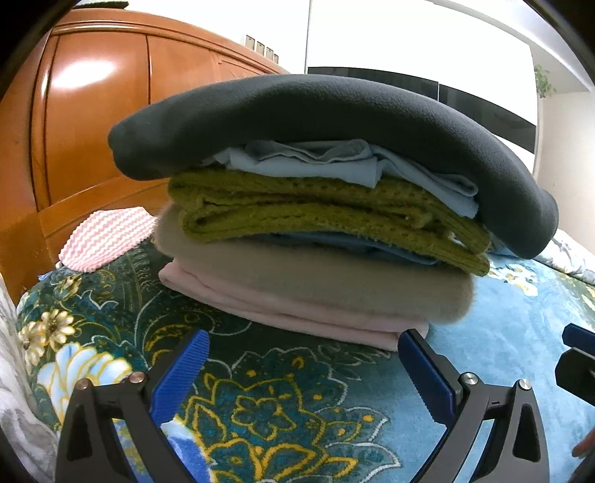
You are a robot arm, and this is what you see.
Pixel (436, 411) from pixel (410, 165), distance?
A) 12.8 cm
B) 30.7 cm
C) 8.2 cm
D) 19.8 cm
A) 12.8 cm
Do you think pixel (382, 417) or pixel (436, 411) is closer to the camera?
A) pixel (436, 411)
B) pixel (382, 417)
A) pixel (436, 411)
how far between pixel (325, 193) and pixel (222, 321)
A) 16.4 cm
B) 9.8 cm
A) 16.4 cm
